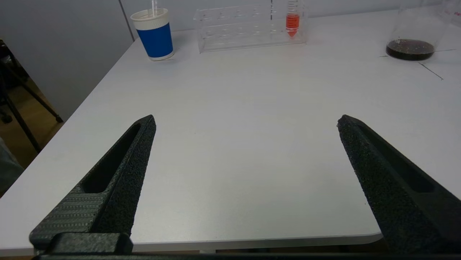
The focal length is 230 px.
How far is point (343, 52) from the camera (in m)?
0.464
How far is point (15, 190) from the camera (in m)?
0.281
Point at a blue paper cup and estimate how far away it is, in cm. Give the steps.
Position in the image: (151, 25)
Edges: (140, 36), (170, 32)
Size in pixels = sqrt((170 - 140)^2 + (36 - 32)^2) = 30 px
Real size ≈ 6.5 cm
Depth = focal length * real size / size in pixels = 230 * 6.5 / 30 = 49.8 cm
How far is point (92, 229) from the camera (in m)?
0.064
